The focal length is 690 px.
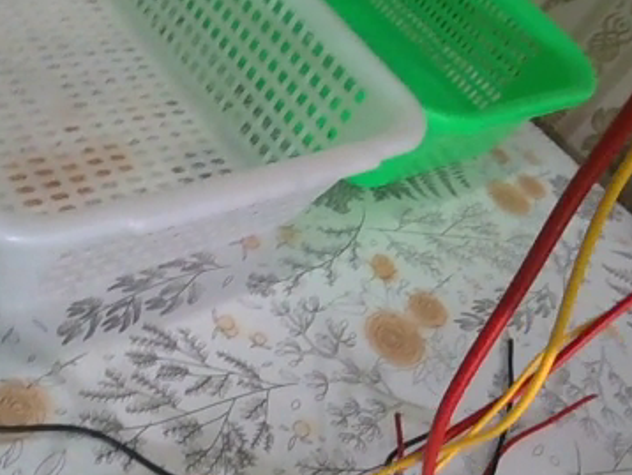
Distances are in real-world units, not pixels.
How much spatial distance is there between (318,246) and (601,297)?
0.790ft

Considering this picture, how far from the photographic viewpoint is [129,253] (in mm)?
310

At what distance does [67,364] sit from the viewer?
1.018 ft

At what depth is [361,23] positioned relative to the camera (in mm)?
659

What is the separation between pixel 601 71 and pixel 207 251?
48.2cm

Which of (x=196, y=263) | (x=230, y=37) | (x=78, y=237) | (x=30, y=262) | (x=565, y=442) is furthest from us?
(x=230, y=37)

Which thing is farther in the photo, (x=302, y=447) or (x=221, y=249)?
(x=221, y=249)

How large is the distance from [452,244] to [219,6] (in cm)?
22.9

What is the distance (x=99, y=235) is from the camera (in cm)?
23.8

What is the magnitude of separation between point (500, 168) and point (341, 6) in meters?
0.217

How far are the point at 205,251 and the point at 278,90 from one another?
114mm

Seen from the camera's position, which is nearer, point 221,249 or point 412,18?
point 221,249

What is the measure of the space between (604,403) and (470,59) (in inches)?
12.59

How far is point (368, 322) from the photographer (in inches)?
16.34

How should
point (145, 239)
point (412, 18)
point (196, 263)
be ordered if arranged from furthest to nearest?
point (412, 18), point (196, 263), point (145, 239)

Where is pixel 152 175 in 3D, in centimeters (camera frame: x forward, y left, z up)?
(40.9, 9.8, 3.7)

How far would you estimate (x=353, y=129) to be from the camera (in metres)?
0.403

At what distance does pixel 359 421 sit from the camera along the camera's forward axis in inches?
14.27

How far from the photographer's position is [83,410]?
29.9 centimetres

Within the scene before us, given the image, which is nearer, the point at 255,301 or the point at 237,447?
the point at 237,447

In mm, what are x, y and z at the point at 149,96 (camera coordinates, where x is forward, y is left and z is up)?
(459, 112, 94)

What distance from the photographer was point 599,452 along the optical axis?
1.396 ft

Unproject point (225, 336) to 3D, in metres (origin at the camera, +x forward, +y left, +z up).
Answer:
(0.361, 0.049, -0.053)
